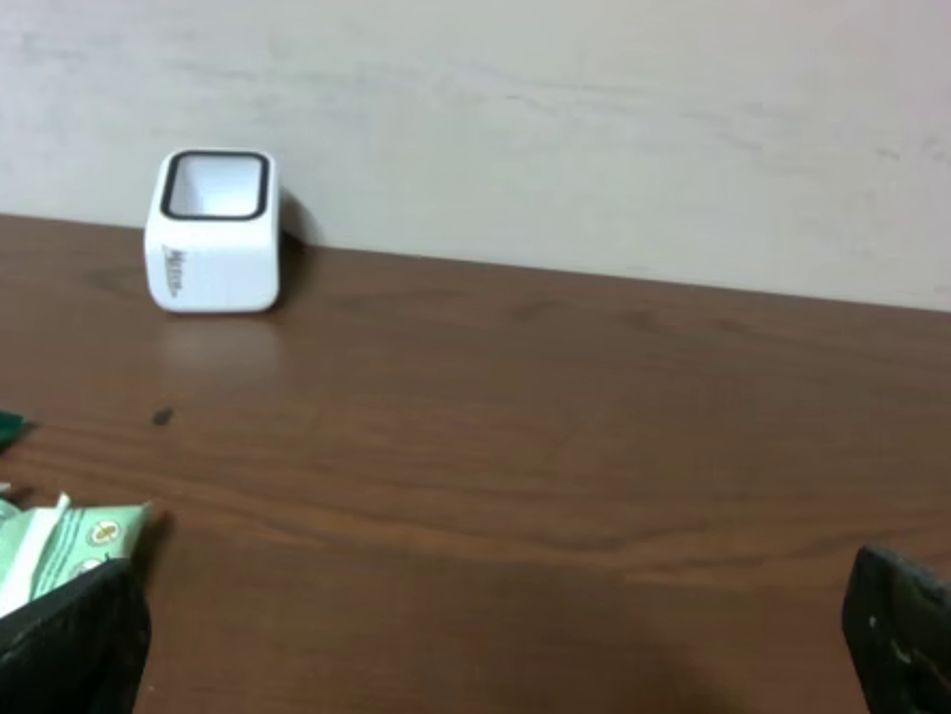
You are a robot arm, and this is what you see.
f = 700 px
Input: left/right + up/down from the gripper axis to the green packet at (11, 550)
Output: Move 18.5 cm left and 10.7 cm down.
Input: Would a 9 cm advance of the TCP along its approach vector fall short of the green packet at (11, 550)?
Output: yes
